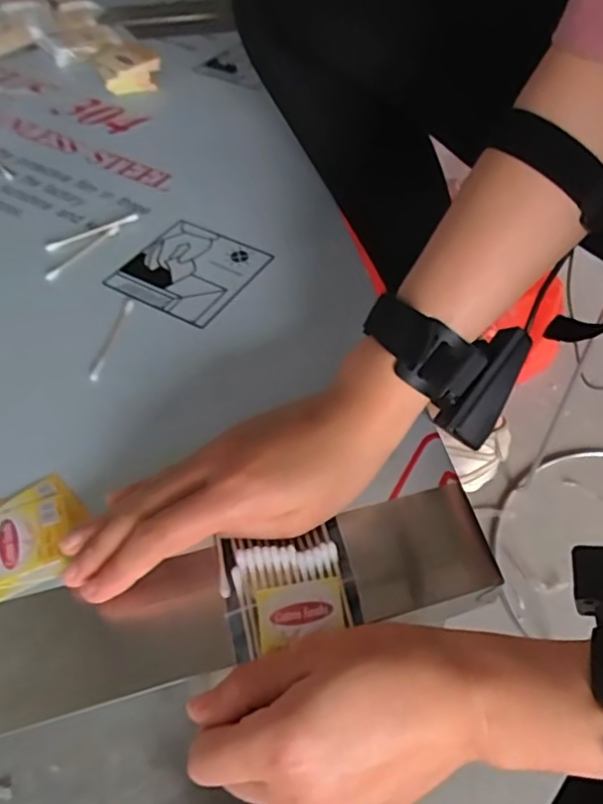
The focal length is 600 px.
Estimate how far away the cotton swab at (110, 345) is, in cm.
39.2
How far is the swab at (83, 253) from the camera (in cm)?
44.8
